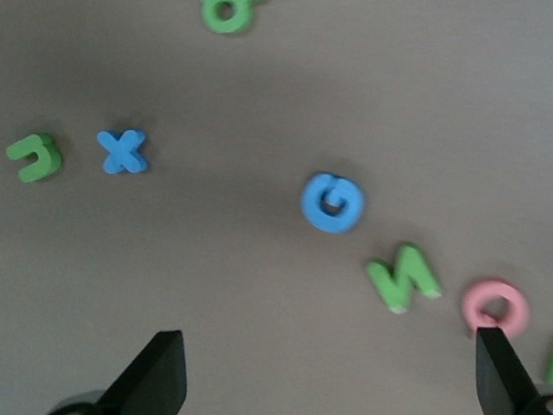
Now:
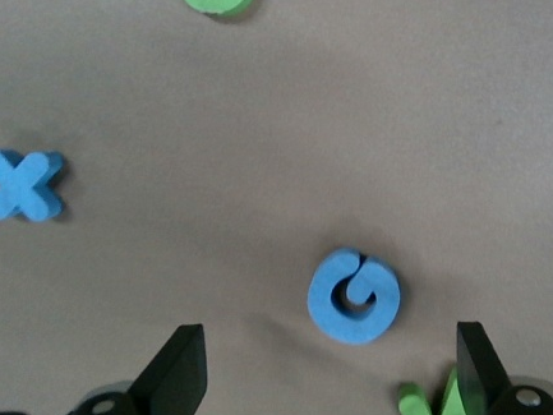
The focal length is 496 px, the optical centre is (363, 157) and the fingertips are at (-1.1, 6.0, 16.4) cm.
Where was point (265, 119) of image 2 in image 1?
[266, 97]
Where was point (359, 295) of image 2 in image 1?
[336, 201]
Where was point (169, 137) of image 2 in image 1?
[207, 113]
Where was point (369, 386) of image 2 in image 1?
[346, 259]
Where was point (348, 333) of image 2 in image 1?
[330, 226]
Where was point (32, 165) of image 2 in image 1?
[128, 138]
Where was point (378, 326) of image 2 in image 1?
[350, 220]
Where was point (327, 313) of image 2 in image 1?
[315, 214]
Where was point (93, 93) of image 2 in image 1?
[159, 90]
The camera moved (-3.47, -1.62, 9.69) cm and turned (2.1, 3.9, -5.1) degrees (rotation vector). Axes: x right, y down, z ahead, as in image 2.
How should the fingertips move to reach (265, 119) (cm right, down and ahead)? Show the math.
In image 1: (266, 97)
Lens distortion: small
With the camera's turn undone = (266, 97) rotated by (-2.1, -3.9, 5.1) degrees = (236, 105)
Disparity in x = 236 - 265 = -29 px
Pixels from centre = 236 - 363 = -127 px
Depth = (focal length · move right - pixels from centre · move ahead) / disparity = (496 · (-3.47) - (-127) · 9.69) / (-29) = (-1721.12 - (-1230.63)) / (-29) = -490.49 / (-29) = 16.9 cm
Right of the camera = (x - centre x) · depth / focal length = (265 - 363) · 16.9 / 496 = -3.3 cm
Down from the camera = (y - centre y) · depth / focal length = (119 - 157) · 16.9 / 496 = -1.3 cm
Offset = (right, down, depth) - fingertips = (-3.3, -1.3, 16.9) - (-1.1, 6.0, 16.4) = (-2.2, -7.3, 0.5) cm
If I closed now, would that point be between the fingertips? no
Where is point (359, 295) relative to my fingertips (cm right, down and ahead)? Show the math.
In image 1: (336, 201)
Lens distortion: small
With the camera's turn undone = (336, 201) rotated by (-2.1, -3.9, 5.1) degrees = (297, 216)
Disparity in y = 216 - 295 = -79 px
Pixels from centre = 216 - 157 = 59 px
Depth = (focal length · move down - pixels from centre · move ahead) / disparity = (496 · (-1.62) - 59 · 9.69) / (-79) = (-803.52 - 571.71) / (-79) = -1375.23 / (-79) = 17.4 cm
Right of the camera = (x - centre x) · depth / focal length = (359 - 363) · 17.4 / 496 = -0.1 cm
Down from the camera = (y - centre y) · depth / focal length = (295 - 157) · 17.4 / 496 = 4.8 cm
Offset = (right, down, depth) - fingertips = (-0.1, 4.8, 17.4) - (-1.1, 6.0, 16.4) = (1.0, -1.2, 1.0) cm
If I closed now, would that point be between the fingertips? maybe
